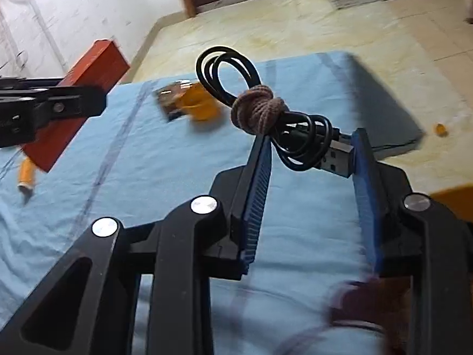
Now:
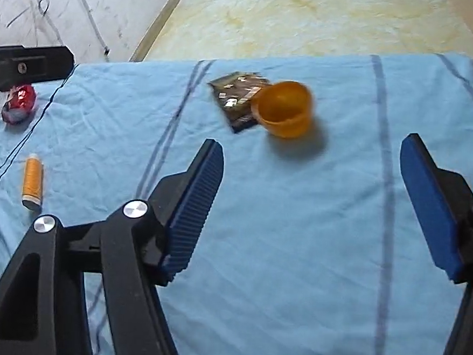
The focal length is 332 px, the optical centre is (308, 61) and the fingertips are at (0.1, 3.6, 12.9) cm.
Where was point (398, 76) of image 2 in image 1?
[286, 71]
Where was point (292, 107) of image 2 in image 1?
[203, 96]
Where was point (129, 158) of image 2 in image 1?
[97, 149]
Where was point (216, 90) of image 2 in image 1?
[159, 96]
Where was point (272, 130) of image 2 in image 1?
[193, 116]
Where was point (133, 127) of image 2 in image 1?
[100, 130]
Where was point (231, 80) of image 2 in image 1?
[170, 87]
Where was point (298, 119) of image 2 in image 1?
[205, 103]
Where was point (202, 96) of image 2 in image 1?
[150, 102]
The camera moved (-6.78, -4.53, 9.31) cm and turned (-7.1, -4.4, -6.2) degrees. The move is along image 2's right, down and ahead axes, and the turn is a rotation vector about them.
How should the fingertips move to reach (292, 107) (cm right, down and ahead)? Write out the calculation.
Same point in image 1: (203, 96)
Lens distortion: small
Corrected for the turn = (203, 96) rotated by (7.1, 4.4, 6.2) degrees = (230, 45)
Parallax in x = 230 - 292 = -62 px
Pixels from centre = 230 - 308 = -78 px
Depth = (focal length * move right - pixels from centre * move ahead) / parallax = (332 * (-6.78) - (-78) * 9.31) / (-62) = (-2250.96 - (-726.18)) / (-62) = -1524.78 / (-62) = 24.6 cm
Right of the camera = (x - centre x) * depth / focal length = (292 - 308) * 24.6 / 332 = -1.2 cm
Down from the camera = (y - centre y) * depth / focal length = (107 - 61) * 24.6 / 332 = 3.4 cm
Offset = (right, down, depth) - fingertips = (-1.2, 3.4, 24.6) - (0.1, 3.6, 12.9) = (-1.3, -0.2, 11.7) cm
If I closed now, would that point be between the fingertips? no
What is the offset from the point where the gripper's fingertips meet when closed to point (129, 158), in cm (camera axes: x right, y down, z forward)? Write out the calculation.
Same point in image 1: (97, 149)
Lens distortion: large, but it has little effect on this depth
Corrected for the turn = (97, 149) rotated by (7.1, 4.4, 6.2) degrees = (129, 83)
Parallax in y = 83 - 158 = -75 px
Pixels from centre = 83 - 61 = 22 px
Depth = (focal length * move down - pixels from centre * move ahead) / parallax = (332 * (-4.53) - 22 * 9.31) / (-75) = (-1503.96 - 204.82) / (-75) = -1708.78 / (-75) = 22.8 cm
Right of the camera: about -14.3 cm
Down from the camera: about 7.7 cm
Offset = (right, down, depth) - fingertips = (-14.3, 7.7, 22.8) - (0.1, 3.6, 12.9) = (-14.4, 4.1, 9.9) cm
If I closed now, would that point be between the fingertips? no
